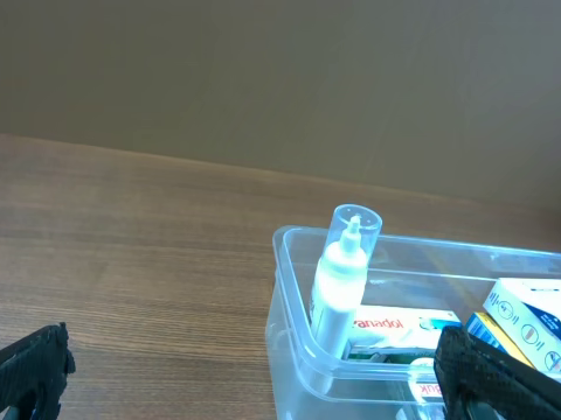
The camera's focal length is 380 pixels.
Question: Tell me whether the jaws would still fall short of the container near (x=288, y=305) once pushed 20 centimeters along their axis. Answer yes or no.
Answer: No.

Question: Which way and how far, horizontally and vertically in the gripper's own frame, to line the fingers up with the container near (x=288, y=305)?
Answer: It's 2.1 centimeters to the right and 8.0 centimeters down in the gripper's frame.

